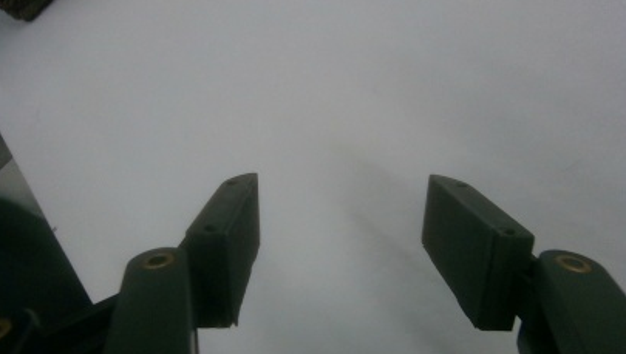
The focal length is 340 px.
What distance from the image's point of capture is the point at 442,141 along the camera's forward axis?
0.525 ft

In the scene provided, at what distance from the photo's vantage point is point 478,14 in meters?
0.18

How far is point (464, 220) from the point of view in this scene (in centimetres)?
8.2

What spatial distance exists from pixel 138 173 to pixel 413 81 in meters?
0.17

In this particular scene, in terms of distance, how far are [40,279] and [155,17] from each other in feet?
0.66

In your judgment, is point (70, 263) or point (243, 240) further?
point (70, 263)

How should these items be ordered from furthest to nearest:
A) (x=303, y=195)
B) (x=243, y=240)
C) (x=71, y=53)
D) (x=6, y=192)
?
(x=6, y=192), (x=71, y=53), (x=303, y=195), (x=243, y=240)

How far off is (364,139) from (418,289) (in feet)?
0.25

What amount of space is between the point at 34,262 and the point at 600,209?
1.042ft

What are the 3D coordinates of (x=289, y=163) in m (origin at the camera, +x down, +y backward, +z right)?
(-0.007, -0.179, -0.012)

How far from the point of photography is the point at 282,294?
0.15 meters

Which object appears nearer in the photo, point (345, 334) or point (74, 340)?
point (74, 340)

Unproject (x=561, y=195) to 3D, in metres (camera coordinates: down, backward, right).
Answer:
(0.008, -0.137, 0.102)

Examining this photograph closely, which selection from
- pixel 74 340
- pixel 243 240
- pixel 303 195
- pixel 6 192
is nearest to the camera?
pixel 74 340

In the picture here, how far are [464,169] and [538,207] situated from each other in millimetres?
33

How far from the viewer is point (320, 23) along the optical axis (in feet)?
0.68

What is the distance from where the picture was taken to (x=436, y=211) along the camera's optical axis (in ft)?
0.32

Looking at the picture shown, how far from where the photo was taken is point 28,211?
27.7 centimetres

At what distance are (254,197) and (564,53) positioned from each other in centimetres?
16.3

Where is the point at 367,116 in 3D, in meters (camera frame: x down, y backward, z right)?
(-0.032, -0.176, 0.028)

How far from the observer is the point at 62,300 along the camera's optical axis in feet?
0.66

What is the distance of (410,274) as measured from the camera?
14.3 cm

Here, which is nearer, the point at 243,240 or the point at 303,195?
the point at 243,240
